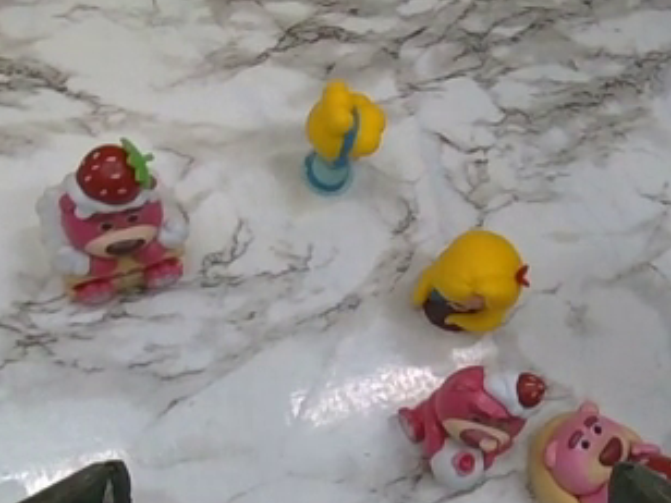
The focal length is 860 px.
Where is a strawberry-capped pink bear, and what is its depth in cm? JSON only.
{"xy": [114, 225], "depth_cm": 30.9}
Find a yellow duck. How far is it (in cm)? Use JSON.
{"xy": [340, 131], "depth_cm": 34.5}
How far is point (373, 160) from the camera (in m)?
0.401
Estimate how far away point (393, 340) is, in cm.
38.1
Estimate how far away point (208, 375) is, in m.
0.354
